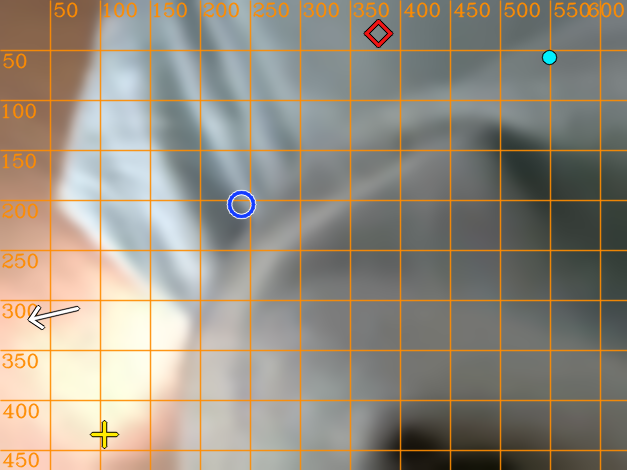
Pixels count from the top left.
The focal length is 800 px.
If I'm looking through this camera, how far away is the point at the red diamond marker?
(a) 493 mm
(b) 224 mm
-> (b)
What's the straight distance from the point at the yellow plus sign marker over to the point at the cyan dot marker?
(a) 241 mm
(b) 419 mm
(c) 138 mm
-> (a)
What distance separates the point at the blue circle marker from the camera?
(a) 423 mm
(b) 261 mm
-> (b)
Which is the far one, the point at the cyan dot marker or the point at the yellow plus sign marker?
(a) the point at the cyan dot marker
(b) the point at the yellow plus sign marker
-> (b)
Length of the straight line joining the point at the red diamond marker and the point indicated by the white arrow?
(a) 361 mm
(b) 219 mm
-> (b)
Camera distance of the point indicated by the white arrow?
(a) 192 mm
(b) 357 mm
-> (b)
